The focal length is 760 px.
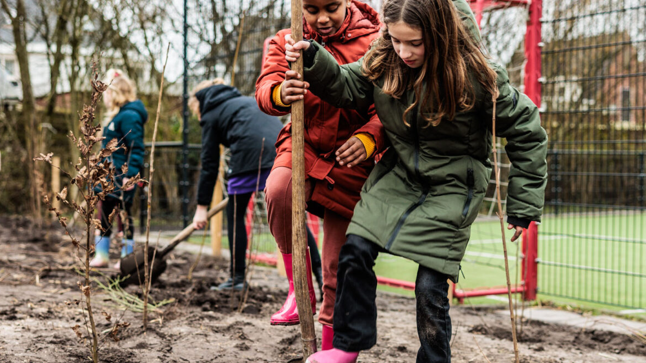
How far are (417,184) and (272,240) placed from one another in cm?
600

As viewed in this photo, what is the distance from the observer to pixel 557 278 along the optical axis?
782 centimetres

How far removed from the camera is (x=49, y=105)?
12.9 meters

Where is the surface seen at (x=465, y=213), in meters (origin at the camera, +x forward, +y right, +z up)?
(2.53, 0.47, -0.11)

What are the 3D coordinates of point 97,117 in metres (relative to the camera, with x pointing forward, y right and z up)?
(13.10, -3.94, 1.11)

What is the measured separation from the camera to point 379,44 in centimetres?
261

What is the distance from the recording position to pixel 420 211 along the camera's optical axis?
8.25 ft

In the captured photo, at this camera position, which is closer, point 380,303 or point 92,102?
point 92,102

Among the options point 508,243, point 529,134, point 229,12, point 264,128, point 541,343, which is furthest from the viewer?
point 229,12

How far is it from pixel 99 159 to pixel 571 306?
385cm

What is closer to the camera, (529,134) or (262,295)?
(529,134)

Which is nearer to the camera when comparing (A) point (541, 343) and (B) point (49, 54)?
(A) point (541, 343)

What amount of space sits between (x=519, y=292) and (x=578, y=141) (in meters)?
1.87

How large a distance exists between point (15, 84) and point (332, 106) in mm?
16614

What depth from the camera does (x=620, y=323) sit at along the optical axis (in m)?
4.65

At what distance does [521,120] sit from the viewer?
2.54 metres

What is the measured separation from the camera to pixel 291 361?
2.71 meters

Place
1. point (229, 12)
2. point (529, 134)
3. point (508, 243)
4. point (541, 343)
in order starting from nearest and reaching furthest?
point (529, 134) → point (541, 343) → point (508, 243) → point (229, 12)

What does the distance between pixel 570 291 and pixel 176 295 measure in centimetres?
356

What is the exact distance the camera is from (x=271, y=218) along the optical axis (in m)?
3.13

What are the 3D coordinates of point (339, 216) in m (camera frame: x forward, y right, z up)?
(2.96, 0.06, -0.14)

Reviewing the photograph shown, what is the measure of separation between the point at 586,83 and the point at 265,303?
304 centimetres

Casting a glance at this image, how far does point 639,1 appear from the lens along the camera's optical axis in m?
6.09
